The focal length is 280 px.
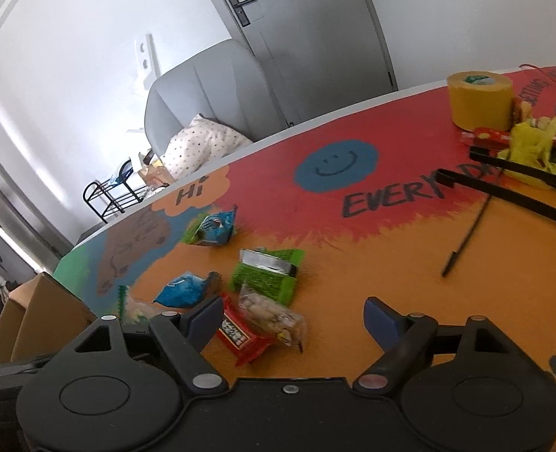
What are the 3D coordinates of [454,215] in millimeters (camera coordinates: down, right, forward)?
(-9, 138, 192)

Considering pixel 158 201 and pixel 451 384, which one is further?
pixel 158 201

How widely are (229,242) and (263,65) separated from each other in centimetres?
165.6

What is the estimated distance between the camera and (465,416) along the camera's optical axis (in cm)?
3.7

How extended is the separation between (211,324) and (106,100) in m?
2.179

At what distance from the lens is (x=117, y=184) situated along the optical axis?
173.6cm

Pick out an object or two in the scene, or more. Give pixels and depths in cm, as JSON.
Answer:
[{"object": "red packet", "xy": [241, 336], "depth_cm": 18.5}]

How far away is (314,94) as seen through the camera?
1.728 m

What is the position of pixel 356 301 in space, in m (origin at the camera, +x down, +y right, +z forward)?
(0.052, 0.054, 0.184)

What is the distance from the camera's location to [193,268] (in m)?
0.286

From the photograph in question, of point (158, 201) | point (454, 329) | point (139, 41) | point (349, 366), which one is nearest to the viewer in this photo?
point (454, 329)

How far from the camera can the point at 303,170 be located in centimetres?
32.0

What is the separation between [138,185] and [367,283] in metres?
2.055

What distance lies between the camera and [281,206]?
0.959 ft

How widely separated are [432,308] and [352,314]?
5.4 centimetres

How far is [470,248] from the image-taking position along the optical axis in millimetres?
168

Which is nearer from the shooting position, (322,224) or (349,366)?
(349,366)

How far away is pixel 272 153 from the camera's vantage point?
381 mm
